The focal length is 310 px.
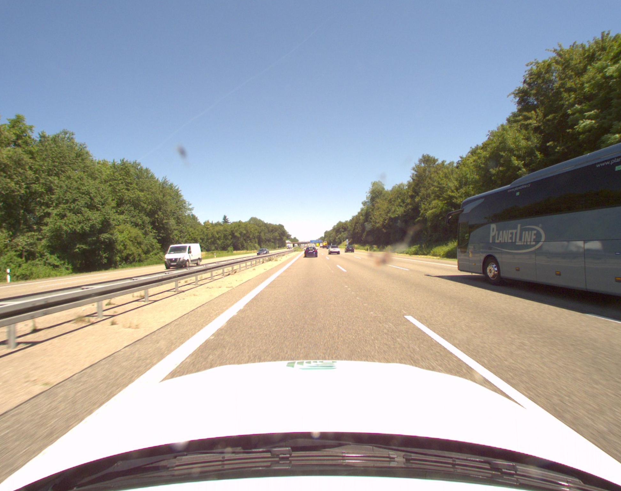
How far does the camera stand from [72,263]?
35507 mm

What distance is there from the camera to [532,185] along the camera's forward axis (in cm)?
920

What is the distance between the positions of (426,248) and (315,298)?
34267 millimetres

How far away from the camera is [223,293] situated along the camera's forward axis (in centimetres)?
1055

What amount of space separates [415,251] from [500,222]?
117ft

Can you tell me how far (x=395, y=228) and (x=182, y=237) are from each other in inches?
1767

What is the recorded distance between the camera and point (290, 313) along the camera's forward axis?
715cm

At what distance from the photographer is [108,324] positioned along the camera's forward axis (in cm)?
647

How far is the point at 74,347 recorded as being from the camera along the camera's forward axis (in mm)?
5044

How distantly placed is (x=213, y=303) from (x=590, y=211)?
958 centimetres

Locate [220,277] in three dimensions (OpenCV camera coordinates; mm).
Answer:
(-4858, 1696, 16749)

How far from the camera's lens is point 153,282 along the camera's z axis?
28.2 ft

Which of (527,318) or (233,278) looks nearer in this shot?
(527,318)

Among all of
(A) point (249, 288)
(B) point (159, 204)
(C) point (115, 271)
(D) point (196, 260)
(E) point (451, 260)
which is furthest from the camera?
(B) point (159, 204)

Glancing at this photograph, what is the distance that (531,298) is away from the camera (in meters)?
8.49

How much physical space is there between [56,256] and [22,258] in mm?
3055

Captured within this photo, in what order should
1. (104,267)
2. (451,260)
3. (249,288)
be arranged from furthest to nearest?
(104,267)
(451,260)
(249,288)

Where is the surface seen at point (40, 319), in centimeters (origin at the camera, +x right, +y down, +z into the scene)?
(-440, 118, 503)

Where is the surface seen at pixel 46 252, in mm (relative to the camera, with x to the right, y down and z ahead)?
(-29031, 754, 33924)

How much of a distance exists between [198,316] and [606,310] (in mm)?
9099

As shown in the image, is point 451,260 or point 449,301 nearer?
point 449,301

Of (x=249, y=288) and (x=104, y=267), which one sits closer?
(x=249, y=288)

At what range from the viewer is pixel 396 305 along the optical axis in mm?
7974
